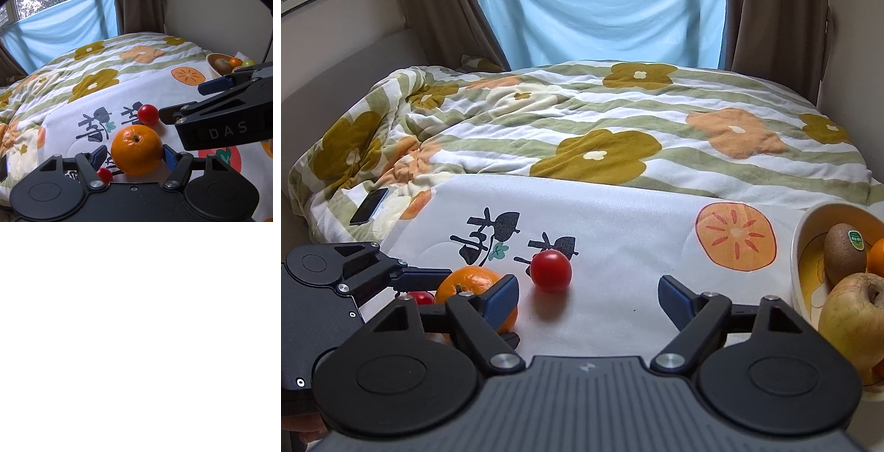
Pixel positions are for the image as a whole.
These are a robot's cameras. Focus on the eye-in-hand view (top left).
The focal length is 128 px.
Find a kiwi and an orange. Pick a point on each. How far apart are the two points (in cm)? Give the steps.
Kiwi: pixel (222, 66), depth ≈ 23.9 cm
Orange: pixel (136, 149), depth ≈ 11.6 cm
Offset across the image ≈ 26.9 cm
Depth offset = 23.9 − 11.6 = 12.3 cm
Total distance = √(offset across the image² + depth offset²) = √(26.9² + 12.3²) = 29.6 cm
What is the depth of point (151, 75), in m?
0.283
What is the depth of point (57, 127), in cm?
20.8
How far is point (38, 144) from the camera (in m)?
0.177
